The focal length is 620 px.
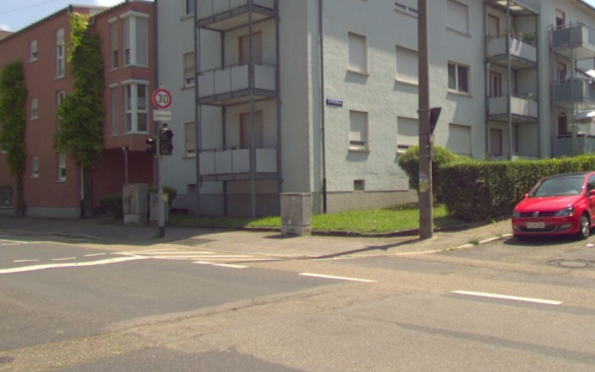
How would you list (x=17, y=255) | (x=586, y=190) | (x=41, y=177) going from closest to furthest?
(x=586, y=190) → (x=17, y=255) → (x=41, y=177)

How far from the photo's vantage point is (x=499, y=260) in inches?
465

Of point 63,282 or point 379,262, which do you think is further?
point 379,262

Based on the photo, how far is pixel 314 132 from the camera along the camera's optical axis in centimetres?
2055

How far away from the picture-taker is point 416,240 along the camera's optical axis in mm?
15147

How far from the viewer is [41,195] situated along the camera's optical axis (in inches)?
1198

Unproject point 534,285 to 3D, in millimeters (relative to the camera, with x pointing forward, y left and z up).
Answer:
(9327, -3698, -1503)

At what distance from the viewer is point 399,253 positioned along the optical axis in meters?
13.8

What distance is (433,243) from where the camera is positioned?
14622mm

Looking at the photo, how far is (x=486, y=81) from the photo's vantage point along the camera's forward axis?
94.9 feet

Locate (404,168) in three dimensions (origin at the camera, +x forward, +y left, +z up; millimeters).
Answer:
(21000, -3698, 571)

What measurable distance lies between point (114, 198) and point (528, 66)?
68.6ft

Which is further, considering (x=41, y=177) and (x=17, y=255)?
(x=41, y=177)

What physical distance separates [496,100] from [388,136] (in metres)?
9.69

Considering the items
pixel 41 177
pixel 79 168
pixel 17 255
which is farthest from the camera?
pixel 41 177

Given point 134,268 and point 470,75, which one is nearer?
point 134,268

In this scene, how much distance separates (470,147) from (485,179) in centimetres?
1235

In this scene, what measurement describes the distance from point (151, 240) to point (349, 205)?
6.84m

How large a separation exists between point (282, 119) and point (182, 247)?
6166mm

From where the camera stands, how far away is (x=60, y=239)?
21320mm

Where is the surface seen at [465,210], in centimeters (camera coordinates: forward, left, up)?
(1611, -449, -63)

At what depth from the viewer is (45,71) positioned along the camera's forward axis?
3007 cm

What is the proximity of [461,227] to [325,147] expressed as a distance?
21.1 ft
